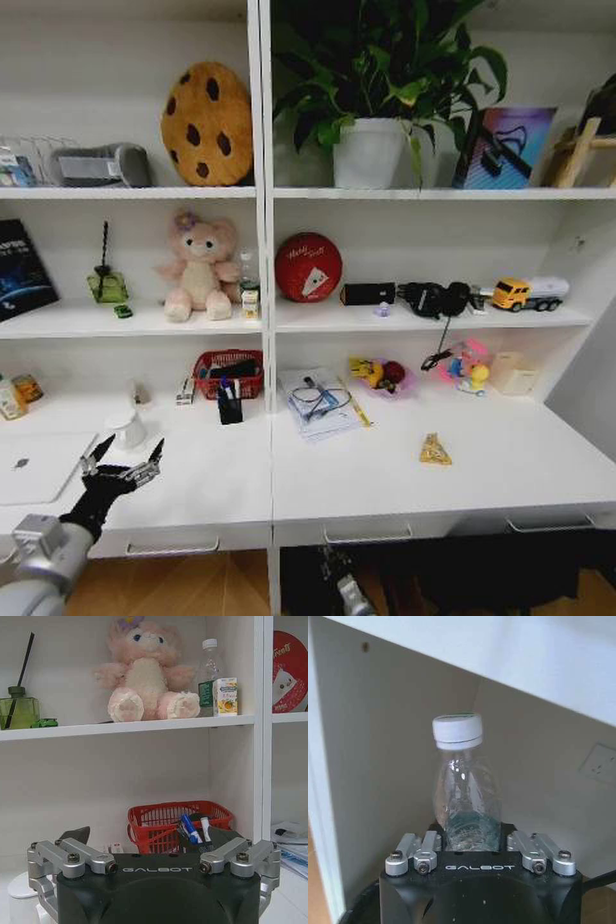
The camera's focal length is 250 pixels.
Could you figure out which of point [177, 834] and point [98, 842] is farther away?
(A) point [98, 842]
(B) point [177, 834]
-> (A) point [98, 842]
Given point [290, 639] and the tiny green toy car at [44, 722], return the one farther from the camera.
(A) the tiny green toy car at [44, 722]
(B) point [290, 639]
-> (B) point [290, 639]
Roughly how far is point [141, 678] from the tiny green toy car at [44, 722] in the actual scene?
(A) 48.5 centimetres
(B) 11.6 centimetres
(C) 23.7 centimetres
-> (C) 23.7 centimetres
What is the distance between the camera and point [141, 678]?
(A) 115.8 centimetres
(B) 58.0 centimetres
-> (B) 58.0 centimetres
